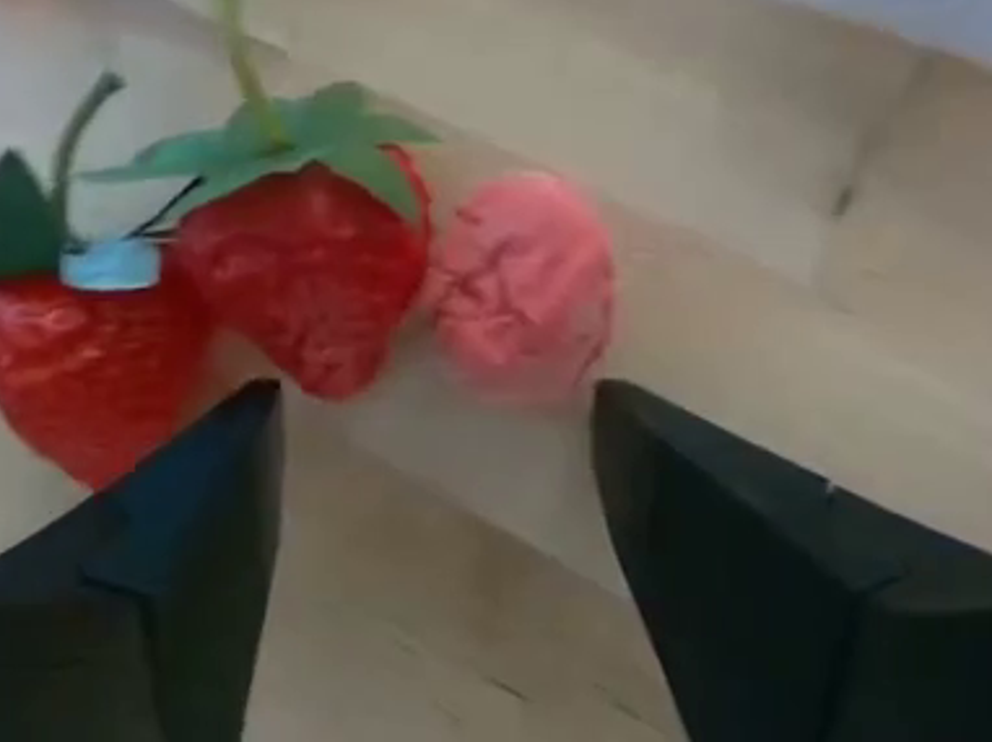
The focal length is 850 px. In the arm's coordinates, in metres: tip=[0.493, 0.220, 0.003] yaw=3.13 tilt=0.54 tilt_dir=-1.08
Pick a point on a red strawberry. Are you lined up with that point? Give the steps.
Red strawberry: pixel (310, 268)
Where the gripper would land: (470, 418)
Gap right in the image ≈ -0.015 m
Gap up in the image ≈ 0.018 m
Image right, in the arm's axes = (cos(yaw), sin(yaw)) = (cos(3.13), sin(3.13)) = (-1.000, 0.012)
Image up, in the arm's axes = (-sin(yaw), cos(yaw)) = (-0.012, -1.000)
Move = gap right * image right + gap up * image up = -0.015 * (-1.000, 0.012) + 0.018 * (-0.012, -1.000) = (0.015, -0.018) m
Target = tip + move = (0.493, 0.220) + (0.015, -0.018) = (0.508, 0.202) m
Length of the move = sqrt(0.015^2 + (-0.018)^2) = 0.023 m
Lined up (within 0.02 m)? 0.023 >= 0.02, so no
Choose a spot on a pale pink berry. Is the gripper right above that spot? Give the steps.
Pale pink berry: pixel (523, 289)
Where the gripper would land: (470, 418)
Gap right in the image ≈ 0.009 m
Gap up in the image ≈ 0.016 m
Image right, in the arm's axes = (cos(yaw), sin(yaw)) = (cos(3.13), sin(3.13)) = (-1.000, 0.012)
Image up, in the arm's axes = (-sin(yaw), cos(yaw)) = (-0.012, -1.000)
Move = gap right * image right + gap up * image up = 0.009 * (-1.000, 0.012) + 0.016 * (-0.012, -1.000) = (-0.009, -0.016) m
Target = tip + move = (0.493, 0.220) + (-0.009, -0.016) = (0.484, 0.204) m
Length of the move = sqrt((-0.009)^2 + (-0.016)^2) = 0.018 m
Lined up (within 0.02 m)? 0.018 < 0.02, so yes
